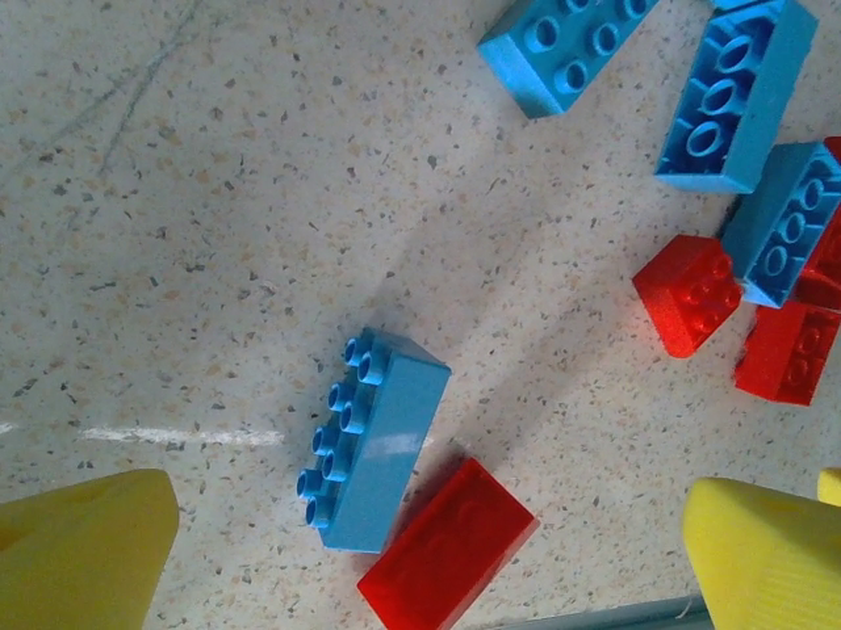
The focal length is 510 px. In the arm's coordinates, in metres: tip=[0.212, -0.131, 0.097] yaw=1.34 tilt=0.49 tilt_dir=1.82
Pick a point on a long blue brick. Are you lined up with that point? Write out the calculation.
Long blue brick: at (384, 406)
Spot straight below the gripper: (316, 359)
Offset right in the image ≈ 0.012 m
Offset up in the image ≈ -0.006 m
Image right, in the arm's axes = (cos(yaw), sin(yaw)) = (cos(1.34), sin(1.34)) = (0.229, 0.973)
Image up, in the arm's axes = (-sin(yaw), cos(yaw)) = (-0.973, 0.229)
Move = offset right × image right + offset up × image up = 0.012 × (0.229, 0.973) + (-0.006) × (-0.973, 0.229) = (0.009, 0.010) m
Goal = tip + move = (0.212, -0.131) + (0.009, 0.010) = (0.221, -0.121) m
Distance to move = √(0.009² + 0.010²) = 0.013 m
Lined up (within 0.02 m)? 0.013 < 0.02, so yes
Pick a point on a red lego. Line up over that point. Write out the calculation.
Red lego: at (790, 340)
Spot straight below the gripper: (316, 359)
Offset right in the image ≈ 0.215 m
Offset up in the image ≈ -0.015 m (measured parallel to the ground, though from here the point appears above the landing spot)
Image right, in the arm's axes = (cos(yaw), sin(yaw)) = (cos(1.34), sin(1.34)) = (0.229, 0.973)
Image up, in the arm's axes = (-sin(yaw), cos(yaw)) = (-0.973, 0.229)
Move = offset right × image right + offset up × image up = 0.215 × (0.229, 0.973) + (-0.015) × (-0.973, 0.229) = (0.064, 0.206) m
Goal = tip + move = (0.212, -0.131) + (0.064, 0.206) = (0.276, 0.075) m
Distance to move = √(0.064² + 0.206²) = 0.216 m
Already lined up (within 0.02 m)? 0.216 ≥ 0.02, so no
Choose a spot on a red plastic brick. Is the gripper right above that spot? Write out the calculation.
Red plastic brick: at (475, 525)
Spot straight below the gripper: (316, 359)
Offset right in the image ≈ 0.048 m
Offset up in the image ≈ -0.063 m
Image right, in the arm's axes = (cos(yaw), sin(yaw)) = (cos(1.34), sin(1.34)) = (0.229, 0.973)
Image up, in the arm's axes = (-sin(yaw), cos(yaw)) = (-0.973, 0.229)
Move = offset right × image right + offset up × image up = 0.048 × (0.229, 0.973) + (-0.063) × (-0.973, 0.229) = (0.072, 0.032) m
Goal = tip + move = (0.212, -0.131) + (0.072, 0.032) = (0.284, -0.099) m
Distance to move = √(0.072² + 0.032²) = 0.079 m
Lined up (within 0.02 m)? 0.079 ≥ 0.02, so no
